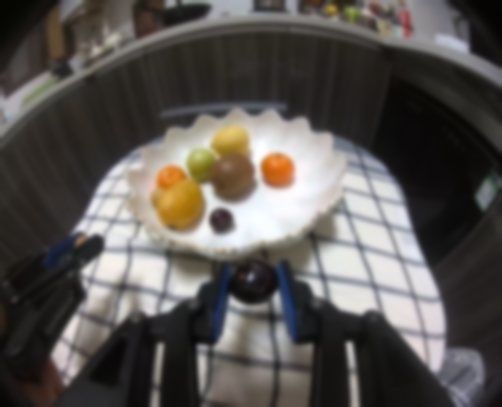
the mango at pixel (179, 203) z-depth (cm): 19.8
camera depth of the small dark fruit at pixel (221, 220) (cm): 21.2
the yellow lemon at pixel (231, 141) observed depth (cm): 27.9
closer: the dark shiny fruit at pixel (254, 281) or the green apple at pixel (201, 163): dark shiny fruit
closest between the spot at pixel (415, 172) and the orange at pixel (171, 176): orange at pixel (171, 176)
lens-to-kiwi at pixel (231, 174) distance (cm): 22.9
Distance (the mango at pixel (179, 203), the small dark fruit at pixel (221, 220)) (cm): 5.0
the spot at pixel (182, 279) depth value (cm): 19.3
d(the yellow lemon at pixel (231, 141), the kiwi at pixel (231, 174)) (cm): 8.1
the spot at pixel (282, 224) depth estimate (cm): 22.3
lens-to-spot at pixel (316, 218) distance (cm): 16.7
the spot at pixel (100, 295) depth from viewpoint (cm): 17.0
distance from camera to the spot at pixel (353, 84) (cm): 55.1
